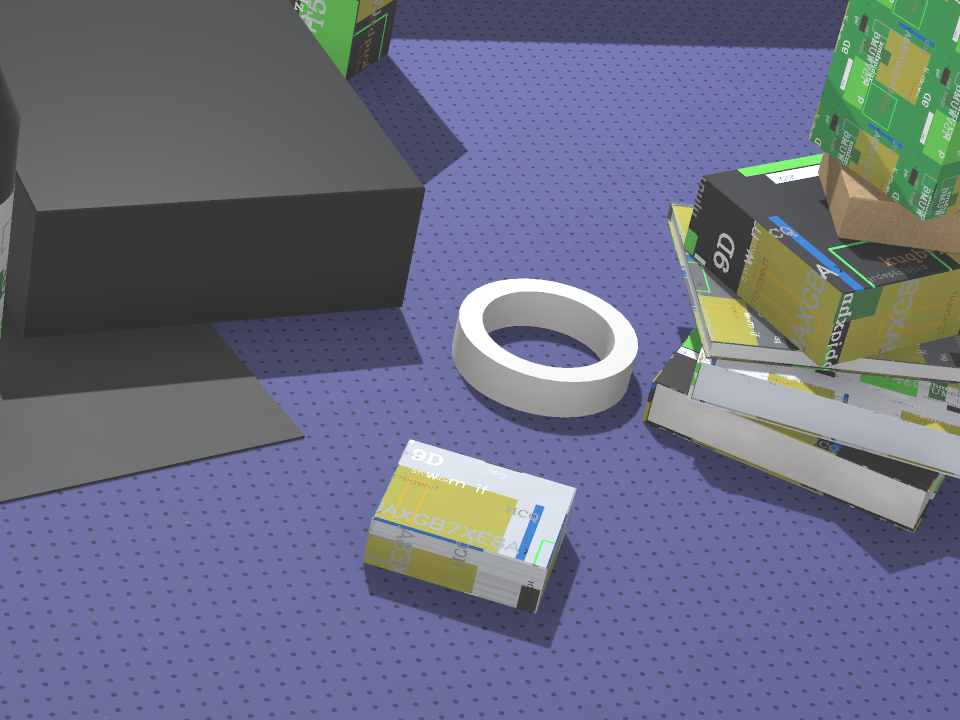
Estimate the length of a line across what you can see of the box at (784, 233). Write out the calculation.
True span ≈ 15.5 cm
Endpoints: (704, 175), (930, 340)
Span in the image = √((930 - 704)² + (340 - 175)²) = 280 px
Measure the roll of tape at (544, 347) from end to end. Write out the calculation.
True span ≈ 10.0 cm
Endpoints: (456, 326), (631, 369)
Span in the image = √((631 - 456)² + (369 - 326)²) = 180 px
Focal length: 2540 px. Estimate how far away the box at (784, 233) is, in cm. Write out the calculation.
Distance from the camera = focal length × true span / span in the image = 2540 × 15.5 / 280 = 140.6 cm
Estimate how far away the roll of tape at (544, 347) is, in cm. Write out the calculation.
Distance from the camera = focal length × true span / span in the image = 2540 × 10.0 / 180 = 141.1 cm
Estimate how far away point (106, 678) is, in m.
1.159
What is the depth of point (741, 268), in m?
1.404
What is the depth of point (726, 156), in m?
1.687
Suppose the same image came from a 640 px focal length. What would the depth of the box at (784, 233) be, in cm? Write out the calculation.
Distance from the camera = focal length × true span / span in the image = 640 × 15.5 / 280 = 35.4 cm
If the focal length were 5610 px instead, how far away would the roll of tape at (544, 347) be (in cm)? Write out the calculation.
Distance from the camera = focal length × true span / span in the image = 5610 × 10.0 / 180 = 311.7 cm
